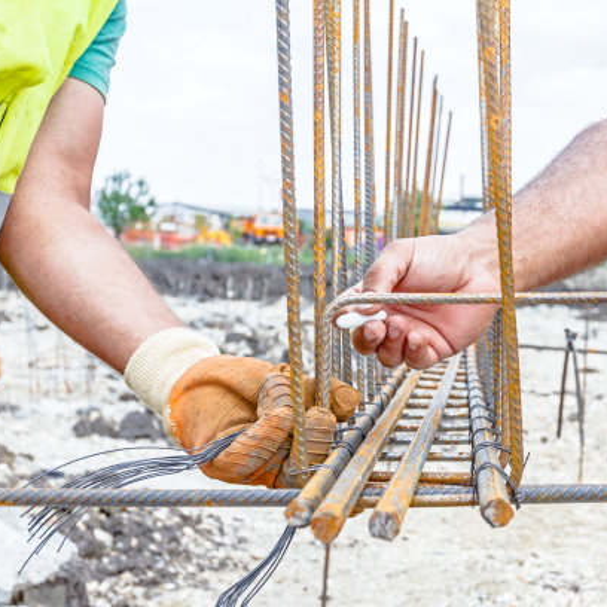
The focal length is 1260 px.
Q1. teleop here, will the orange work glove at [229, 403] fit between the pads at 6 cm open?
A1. No.

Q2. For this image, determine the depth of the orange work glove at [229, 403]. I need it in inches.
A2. 40.5 in.

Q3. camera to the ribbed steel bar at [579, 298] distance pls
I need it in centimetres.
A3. 94.1 cm.

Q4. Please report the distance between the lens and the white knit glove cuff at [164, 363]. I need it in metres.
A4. 1.112 m.

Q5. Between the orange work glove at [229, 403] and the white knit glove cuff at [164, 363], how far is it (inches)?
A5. 4.5 in.

